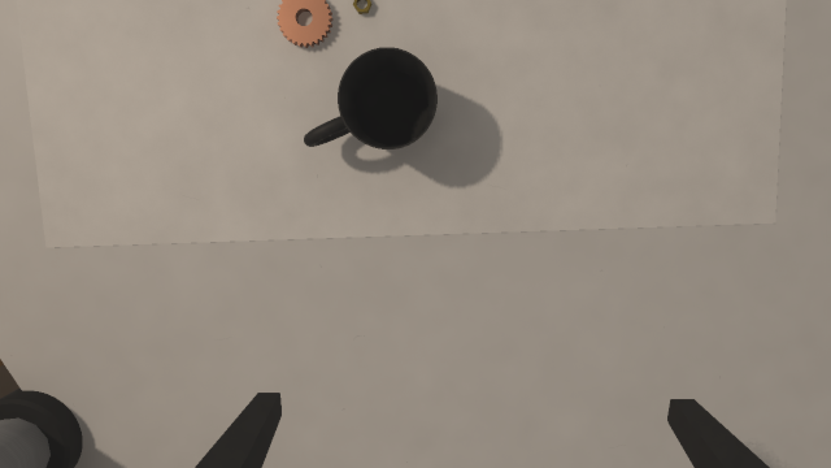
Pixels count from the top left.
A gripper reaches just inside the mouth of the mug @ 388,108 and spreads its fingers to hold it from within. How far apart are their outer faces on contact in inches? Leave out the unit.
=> 3
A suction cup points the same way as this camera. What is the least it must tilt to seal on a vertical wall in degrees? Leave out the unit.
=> 83
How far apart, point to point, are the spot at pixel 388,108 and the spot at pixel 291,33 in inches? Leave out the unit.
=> 4
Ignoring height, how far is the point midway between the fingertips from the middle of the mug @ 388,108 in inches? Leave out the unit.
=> 4
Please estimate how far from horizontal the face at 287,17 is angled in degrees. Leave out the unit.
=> 0
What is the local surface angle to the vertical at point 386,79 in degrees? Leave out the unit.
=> 89
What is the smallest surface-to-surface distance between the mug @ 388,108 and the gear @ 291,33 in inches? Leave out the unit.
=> 2
